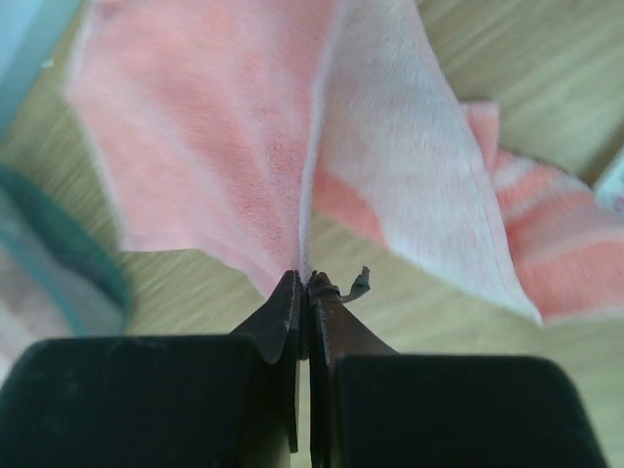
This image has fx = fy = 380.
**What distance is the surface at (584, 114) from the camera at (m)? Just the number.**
0.173

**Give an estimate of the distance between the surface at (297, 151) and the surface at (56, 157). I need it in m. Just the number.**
0.217

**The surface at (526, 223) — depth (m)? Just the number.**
0.189

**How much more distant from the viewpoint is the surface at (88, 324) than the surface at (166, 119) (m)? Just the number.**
0.056

